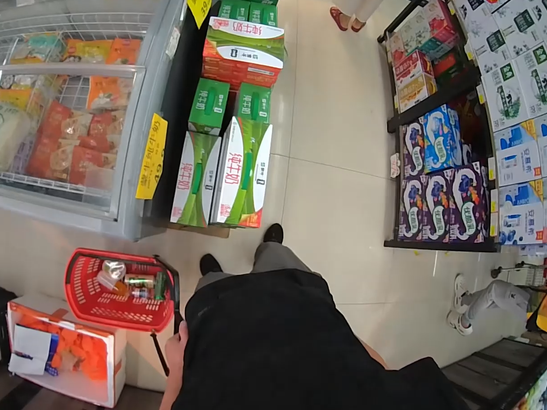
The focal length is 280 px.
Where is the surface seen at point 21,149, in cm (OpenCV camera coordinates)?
(-90.0, -19.2, 67.7)

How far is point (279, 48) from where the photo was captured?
839mm

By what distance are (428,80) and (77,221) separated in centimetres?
185.8

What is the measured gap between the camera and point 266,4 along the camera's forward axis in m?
0.923

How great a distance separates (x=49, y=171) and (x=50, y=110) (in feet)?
0.862

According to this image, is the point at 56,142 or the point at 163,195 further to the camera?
the point at 163,195

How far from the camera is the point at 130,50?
32.25 inches

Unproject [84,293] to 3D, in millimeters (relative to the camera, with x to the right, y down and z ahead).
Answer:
(-824, 417, 983)

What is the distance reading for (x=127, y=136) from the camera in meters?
0.569

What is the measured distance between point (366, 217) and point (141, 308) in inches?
52.63

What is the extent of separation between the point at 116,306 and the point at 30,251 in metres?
0.710

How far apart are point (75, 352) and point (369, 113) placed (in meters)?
2.275

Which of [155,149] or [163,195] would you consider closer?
[155,149]

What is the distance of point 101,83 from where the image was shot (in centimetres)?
78.8

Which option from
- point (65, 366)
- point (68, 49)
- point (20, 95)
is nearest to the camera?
point (20, 95)

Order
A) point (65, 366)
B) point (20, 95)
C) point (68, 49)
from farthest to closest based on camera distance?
point (65, 366) > point (68, 49) > point (20, 95)

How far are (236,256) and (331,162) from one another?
0.743 m

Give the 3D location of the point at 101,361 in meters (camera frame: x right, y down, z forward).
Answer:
(-0.831, 0.830, 1.049)

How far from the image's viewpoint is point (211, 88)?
0.912m

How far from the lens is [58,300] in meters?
1.130

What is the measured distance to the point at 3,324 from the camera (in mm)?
833

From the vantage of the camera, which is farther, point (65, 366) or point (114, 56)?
point (65, 366)

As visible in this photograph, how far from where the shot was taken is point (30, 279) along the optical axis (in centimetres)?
110.3
